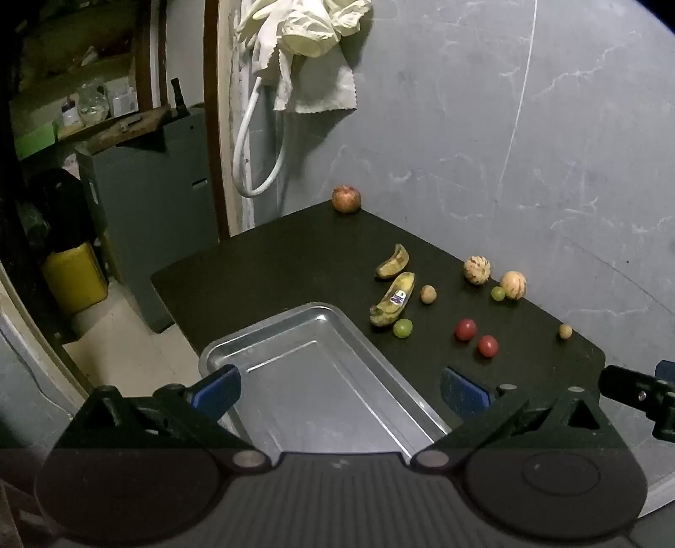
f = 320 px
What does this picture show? A gripper is held over a dark table with a metal tray and scattered fruit-like items on it, next to a grey wall and an open doorway.
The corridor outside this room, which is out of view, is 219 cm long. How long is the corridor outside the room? 219 cm
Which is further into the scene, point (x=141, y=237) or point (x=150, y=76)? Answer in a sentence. Between point (x=141, y=237) and point (x=150, y=76), the object deeper in the scene is point (x=150, y=76).
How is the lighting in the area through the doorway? Dim and shadowy
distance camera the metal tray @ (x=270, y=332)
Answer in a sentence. The range from the camera to the metal tray @ (x=270, y=332) is 0.414 meters.
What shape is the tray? It is rectangular with rounded corners.
